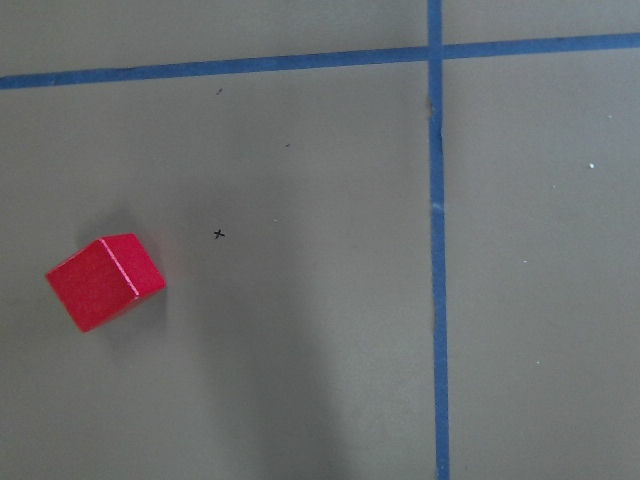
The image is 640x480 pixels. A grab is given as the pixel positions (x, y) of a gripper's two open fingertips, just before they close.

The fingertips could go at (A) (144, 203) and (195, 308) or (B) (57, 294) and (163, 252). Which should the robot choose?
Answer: B

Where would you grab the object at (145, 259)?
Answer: [[85, 227], [133, 335]]

